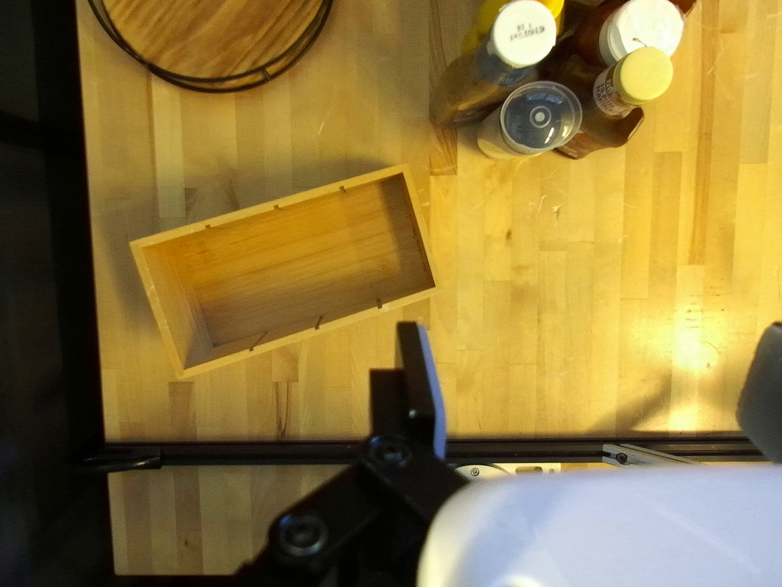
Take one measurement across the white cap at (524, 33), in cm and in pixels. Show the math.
Real size ≈ 4.1 cm
Endpoints: (491, 33), (556, 33)
Size in the image = 556 - 491 = 65 px
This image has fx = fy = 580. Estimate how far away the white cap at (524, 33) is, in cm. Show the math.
Depth = focal length × real size / size in the image = 580 × 4.1 / 65 = 36.6 cm
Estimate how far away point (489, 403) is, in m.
0.621
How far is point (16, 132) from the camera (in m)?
0.726
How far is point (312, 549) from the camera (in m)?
0.092
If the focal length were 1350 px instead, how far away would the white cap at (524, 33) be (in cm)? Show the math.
Depth = focal length × real size / size in the image = 1350 × 4.1 / 65 = 85.2 cm
